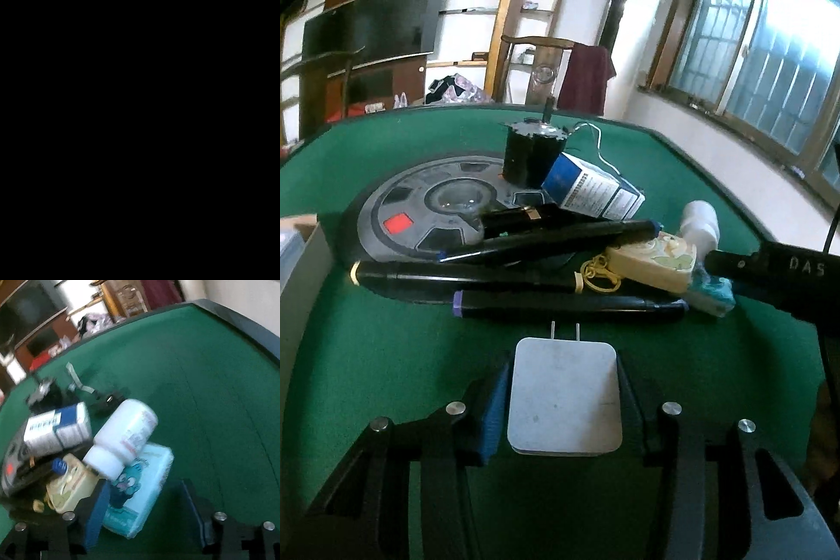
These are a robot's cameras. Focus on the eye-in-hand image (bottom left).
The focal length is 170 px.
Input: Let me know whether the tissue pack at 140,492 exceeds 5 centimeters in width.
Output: No.
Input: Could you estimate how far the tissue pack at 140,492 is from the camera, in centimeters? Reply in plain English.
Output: From the viewpoint of this photo, the tissue pack at 140,492 is 12.0 centimeters away.
